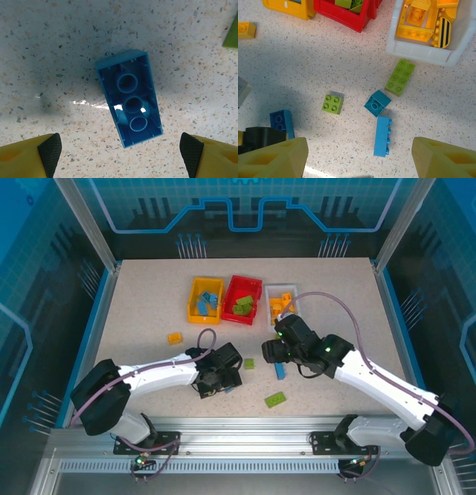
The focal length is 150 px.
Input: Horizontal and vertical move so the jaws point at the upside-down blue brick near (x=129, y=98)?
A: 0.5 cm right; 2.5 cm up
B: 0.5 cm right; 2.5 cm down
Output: A
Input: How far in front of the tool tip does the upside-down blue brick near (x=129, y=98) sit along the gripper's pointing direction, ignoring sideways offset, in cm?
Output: 1.3 cm.
